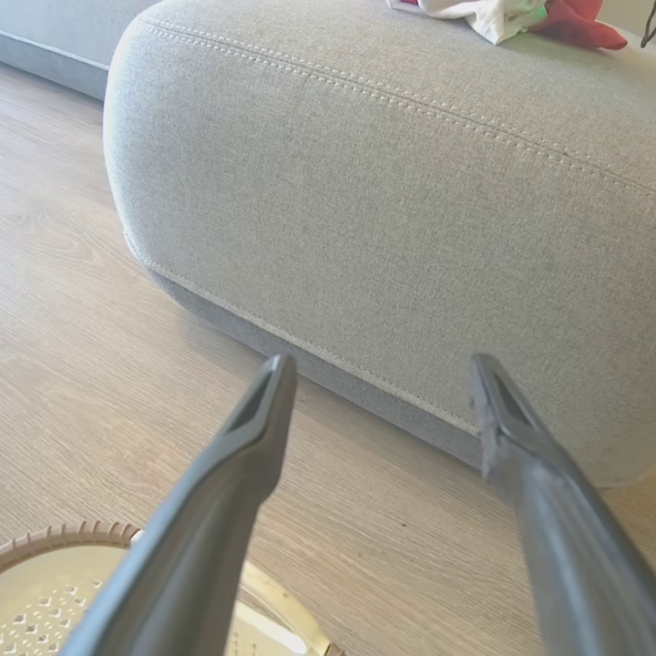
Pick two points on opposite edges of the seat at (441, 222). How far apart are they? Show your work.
Actual size ≈ 33.9 cm
Edge pixels: (407, 431), (473, 32)
Apparent size = √((473 − 407)² + (431 − 32)²) = 404 px
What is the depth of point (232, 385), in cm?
50.4
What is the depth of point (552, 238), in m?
0.268
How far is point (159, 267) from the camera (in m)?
0.455
